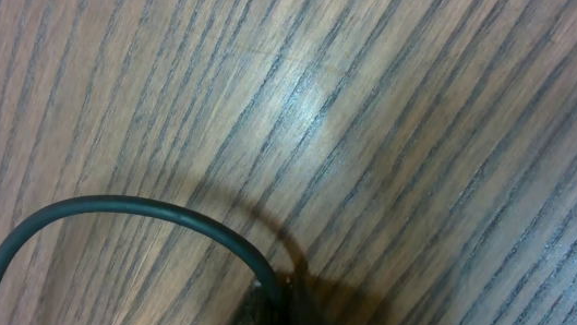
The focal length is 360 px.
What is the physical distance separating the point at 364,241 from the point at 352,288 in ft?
0.04

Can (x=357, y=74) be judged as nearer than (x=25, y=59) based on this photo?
Yes

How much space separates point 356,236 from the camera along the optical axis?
3.62 inches

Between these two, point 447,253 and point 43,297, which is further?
point 43,297

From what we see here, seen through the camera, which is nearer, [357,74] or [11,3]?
[357,74]

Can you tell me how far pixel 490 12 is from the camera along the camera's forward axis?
0.08m

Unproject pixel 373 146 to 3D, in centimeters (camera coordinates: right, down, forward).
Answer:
(2.1, -0.4, 8.9)

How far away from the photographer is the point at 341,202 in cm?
9.2

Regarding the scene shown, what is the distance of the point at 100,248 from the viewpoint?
11.1cm

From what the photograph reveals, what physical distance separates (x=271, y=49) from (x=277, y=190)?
0.04m

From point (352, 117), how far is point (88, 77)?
8.0 centimetres

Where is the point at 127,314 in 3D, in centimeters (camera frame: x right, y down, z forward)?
(-5.1, 4.8, 11.1)

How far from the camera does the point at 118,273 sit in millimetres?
110

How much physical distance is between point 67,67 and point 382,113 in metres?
0.10

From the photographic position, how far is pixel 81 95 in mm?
108

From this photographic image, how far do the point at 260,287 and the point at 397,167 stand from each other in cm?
4.8

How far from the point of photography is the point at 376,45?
0.09m

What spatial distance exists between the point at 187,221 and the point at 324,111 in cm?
4.8

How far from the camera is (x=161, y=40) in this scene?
3.94 inches

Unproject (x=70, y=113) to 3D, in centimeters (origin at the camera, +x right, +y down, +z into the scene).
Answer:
(-6.8, -1.5, 11.0)

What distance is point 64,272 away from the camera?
0.12 meters
